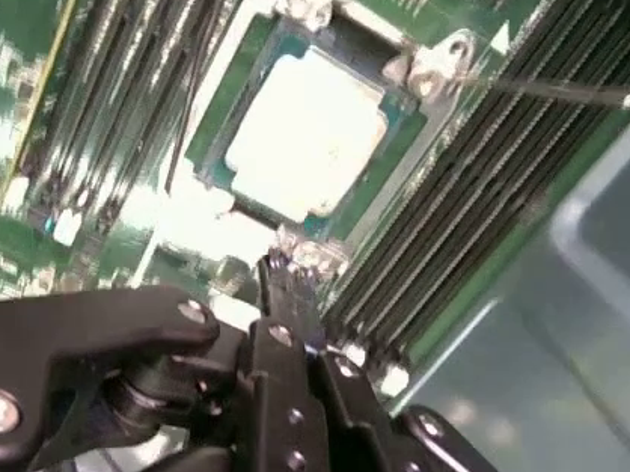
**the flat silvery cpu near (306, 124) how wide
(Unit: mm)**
approx. 42 millimetres

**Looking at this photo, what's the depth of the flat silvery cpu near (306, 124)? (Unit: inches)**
approx. 7.5 inches

